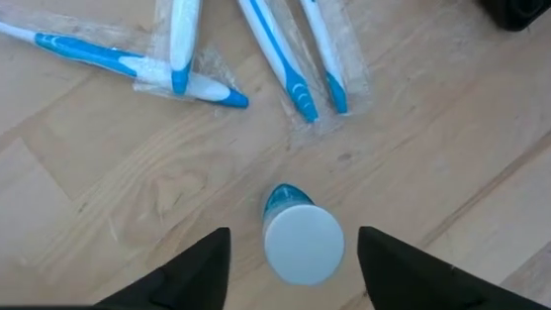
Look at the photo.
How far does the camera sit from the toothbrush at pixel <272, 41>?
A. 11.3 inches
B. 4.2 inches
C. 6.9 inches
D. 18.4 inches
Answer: C.
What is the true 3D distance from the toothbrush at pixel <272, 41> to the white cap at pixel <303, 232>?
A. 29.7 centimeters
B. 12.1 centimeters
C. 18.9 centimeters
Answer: B.
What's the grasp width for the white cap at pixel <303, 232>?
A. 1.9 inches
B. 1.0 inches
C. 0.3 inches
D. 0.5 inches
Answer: B.
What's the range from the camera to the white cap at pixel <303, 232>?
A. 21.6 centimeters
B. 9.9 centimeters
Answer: B.
